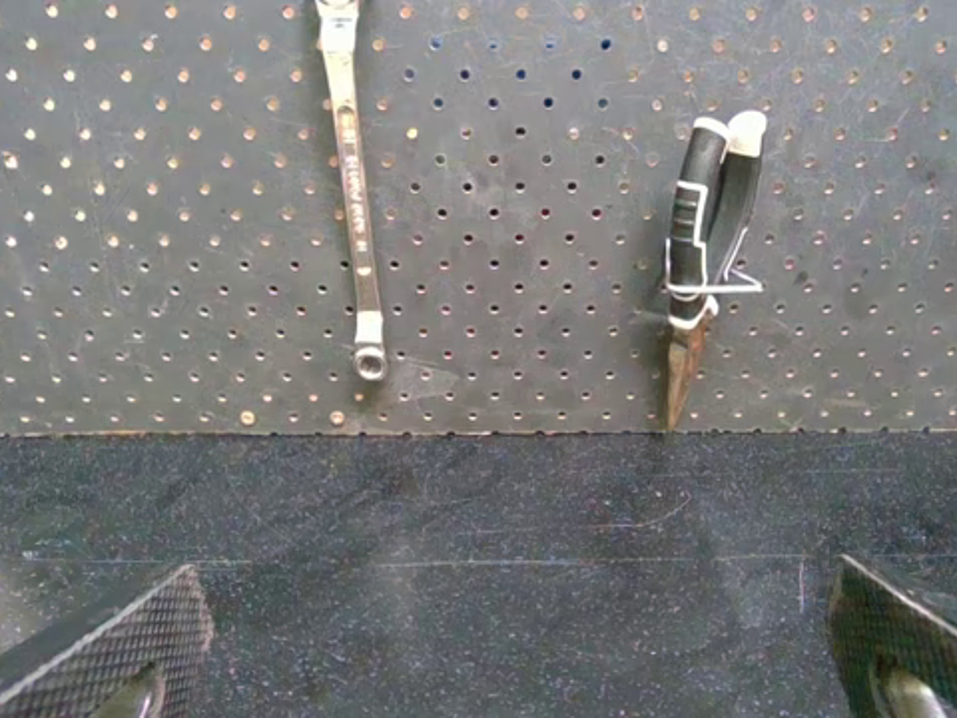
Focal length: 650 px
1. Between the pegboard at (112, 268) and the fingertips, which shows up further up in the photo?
the pegboard at (112, 268)
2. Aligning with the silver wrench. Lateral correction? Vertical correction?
left by 3.3 in, then up by 2.9 in
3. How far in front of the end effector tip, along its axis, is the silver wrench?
approx. 9.0 in
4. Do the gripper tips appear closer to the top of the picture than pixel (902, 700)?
yes
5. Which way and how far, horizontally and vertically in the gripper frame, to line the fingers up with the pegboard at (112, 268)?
left by 8.6 in, then down by 1.3 in
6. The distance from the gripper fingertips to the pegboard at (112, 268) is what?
approx. 12.8 in
